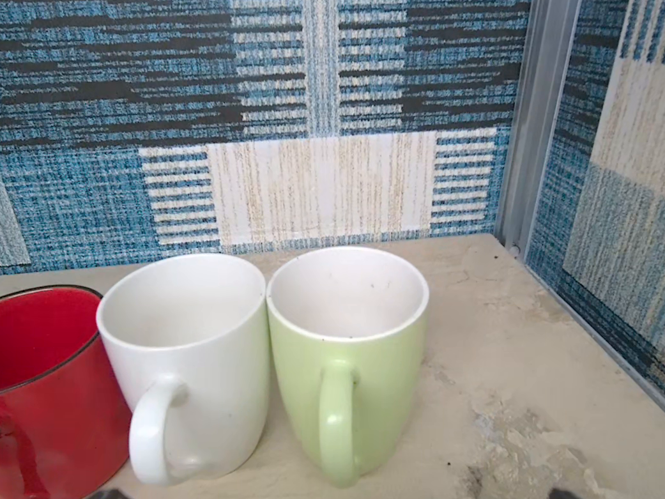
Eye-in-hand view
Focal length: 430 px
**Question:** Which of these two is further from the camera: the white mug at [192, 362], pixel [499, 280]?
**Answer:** pixel [499, 280]

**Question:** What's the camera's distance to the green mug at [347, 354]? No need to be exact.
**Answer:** 18 centimeters

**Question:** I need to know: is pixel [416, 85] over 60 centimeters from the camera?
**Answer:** no

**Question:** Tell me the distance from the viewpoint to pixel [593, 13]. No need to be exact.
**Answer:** 40 centimeters

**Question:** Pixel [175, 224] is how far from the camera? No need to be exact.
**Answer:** 49 centimeters

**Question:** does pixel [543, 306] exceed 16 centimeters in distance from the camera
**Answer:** yes

